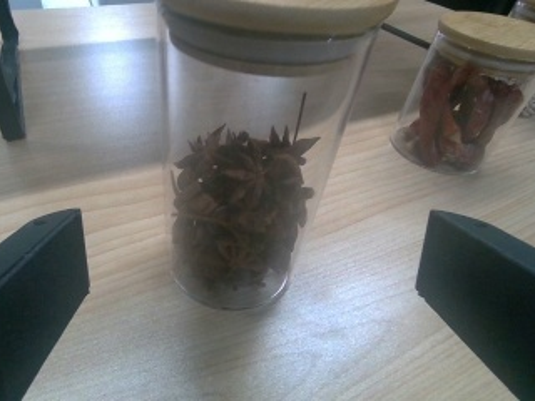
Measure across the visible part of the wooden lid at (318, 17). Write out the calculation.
Real size ~ 4.5 cm
Endpoints: (191, 17), (387, 17)
Size in pixels = 387 - 191 = 196 px
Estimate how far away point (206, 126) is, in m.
0.101
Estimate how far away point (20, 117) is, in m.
0.247
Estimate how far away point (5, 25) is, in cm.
34.7
